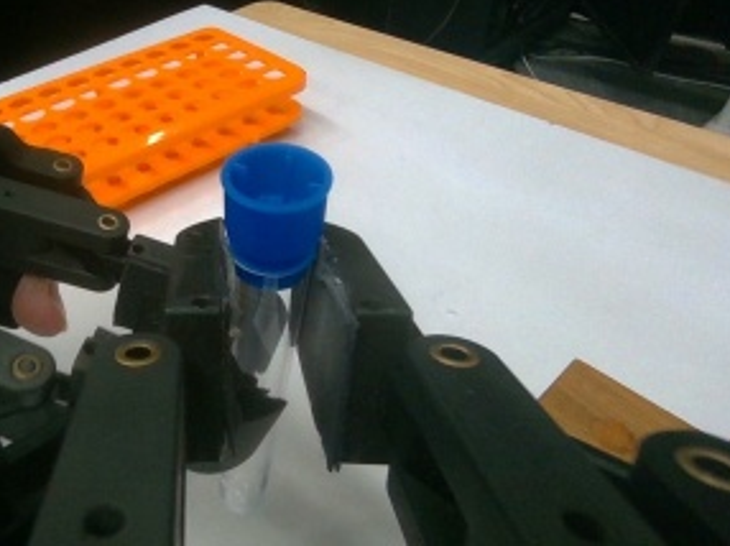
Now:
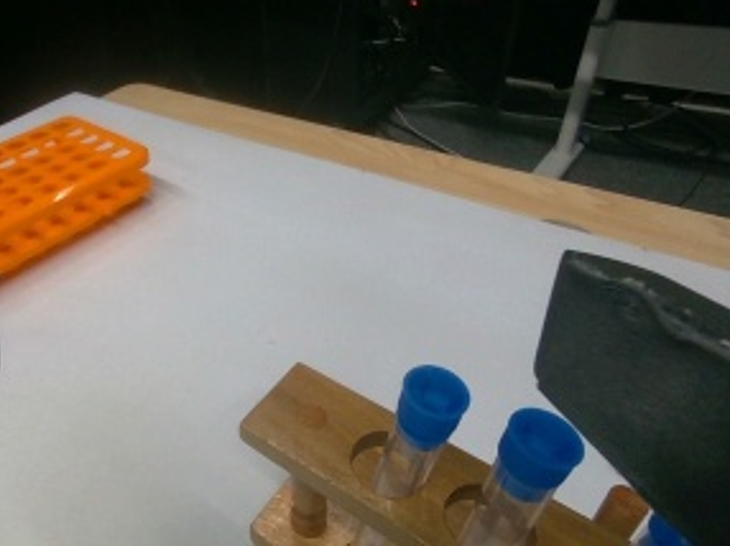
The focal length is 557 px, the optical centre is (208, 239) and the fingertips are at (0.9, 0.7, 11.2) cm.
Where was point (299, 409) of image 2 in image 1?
[593, 423]
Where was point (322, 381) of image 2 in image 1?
[619, 390]
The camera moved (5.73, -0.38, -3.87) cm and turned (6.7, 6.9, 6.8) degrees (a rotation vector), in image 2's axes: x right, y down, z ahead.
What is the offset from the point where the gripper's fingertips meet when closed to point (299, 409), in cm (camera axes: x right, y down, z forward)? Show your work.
Same point in image 1: (593, 423)
Lens distortion: small
With the camera's turn undone = (593, 423) rotated by (-6.7, -6.9, -6.8) degrees = (535, 439)
Disparity in x = 535 - 299 = 236 px
Pixels from centre = 535 - 208 = 327 px
Depth = (focal length * move right - pixels from centre * move ahead) / disparity = (557 * 5.73 - 327 * (-3.87)) / 236 = (3191.61 - (-1265.49)) / 236 = 4457.1 / 236 = 18.9 cm
Right of the camera = (x - centre x) * depth / focal length = (299 - 208) * 18.9 / 557 = 3.1 cm
Down from the camera = (y - centre y) * depth / focal length = (409 - 239) * 18.9 / 557 = 5.8 cm
Offset = (right, down, depth) - fingertips = (3.1, 5.8, 18.9) - (0.9, 0.7, 11.2) = (2.2, 5.1, 7.7) cm
Between the fingers? no
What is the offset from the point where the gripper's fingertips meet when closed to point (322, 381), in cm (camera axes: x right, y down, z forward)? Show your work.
Same point in image 1: (619, 390)
Lens distortion: small
With the camera's turn undone = (619, 390) rotated by (-6.7, -6.9, -6.8) degrees = (552, 403)
Disparity in x = 552 - 322 = 230 px
Pixels from centre = 552 - 208 = 344 px
Depth = (focal length * move right - pixels from centre * move ahead) / disparity = (557 * 5.73 - 344 * (-3.87)) / 230 = (3191.61 - (-1331.28)) / 230 = 4522.89 / 230 = 19.7 cm
Right of the camera = (x - centre x) * depth / focal length = (322 - 208) * 19.7 / 557 = 4.0 cm
Down from the camera = (y - centre y) * depth / focal length = (381 - 239) * 19.7 / 557 = 5.0 cm
Offset = (right, down, depth) - fingertips = (4.0, 5.0, 19.7) - (0.9, 0.7, 11.2) = (3.1, 4.3, 8.5) cm
Between the fingers? no
